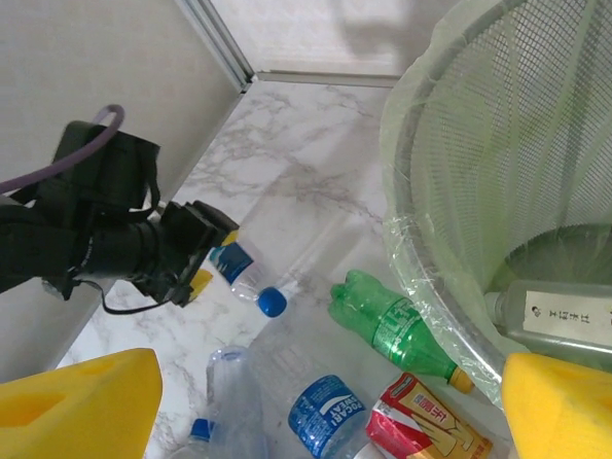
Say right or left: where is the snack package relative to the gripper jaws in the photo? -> right
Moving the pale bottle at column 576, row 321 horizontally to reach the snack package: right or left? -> left
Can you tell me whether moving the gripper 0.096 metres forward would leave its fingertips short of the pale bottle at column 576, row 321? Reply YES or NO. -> YES
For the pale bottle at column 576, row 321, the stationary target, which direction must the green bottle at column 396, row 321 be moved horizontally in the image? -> right
